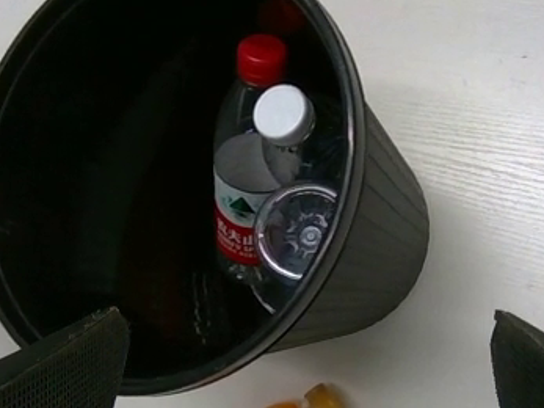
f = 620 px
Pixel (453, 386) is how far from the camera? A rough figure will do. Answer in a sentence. Pixel (453, 386) sits 19 in from the camera.
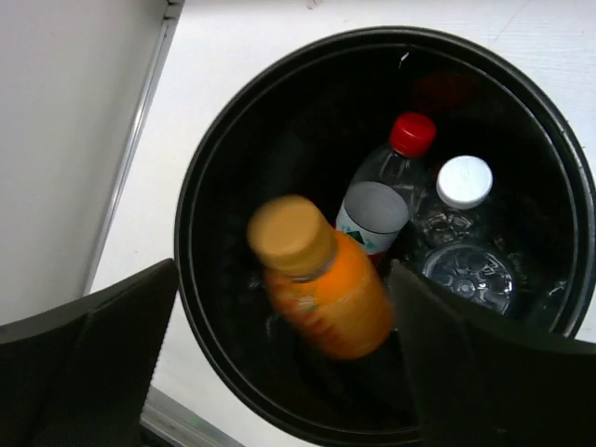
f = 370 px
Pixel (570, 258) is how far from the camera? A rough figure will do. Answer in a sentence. Pixel (570, 258) sits 8 in from the camera.
